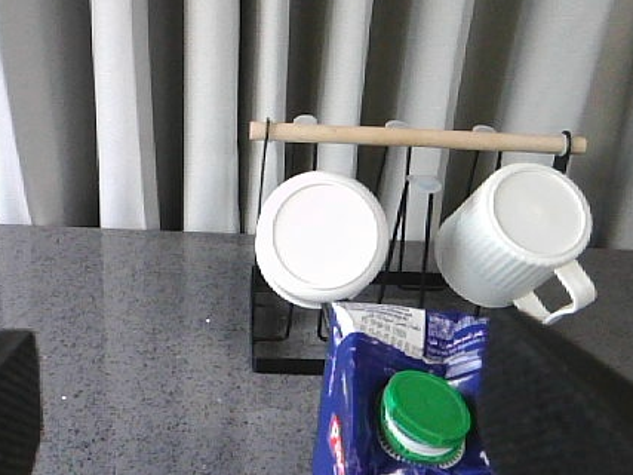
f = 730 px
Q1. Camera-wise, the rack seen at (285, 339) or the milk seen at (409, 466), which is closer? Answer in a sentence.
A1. It looks like the milk is nearer.

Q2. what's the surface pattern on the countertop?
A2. Dark grey with small light speckles

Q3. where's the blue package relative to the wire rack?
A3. The blue package is in front of the wire rack.

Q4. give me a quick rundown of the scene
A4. A black wire rack with a wooden bar stands on a dark speckled surface, holding two white cups with their bases facing the camera. A blue package with a green cap is in front of it, and pale curtains hang behind. Dark, blurry gripper fingers show at the left and right edges.

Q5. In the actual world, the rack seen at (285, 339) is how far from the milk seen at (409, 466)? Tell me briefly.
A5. roughly 328 millimetres

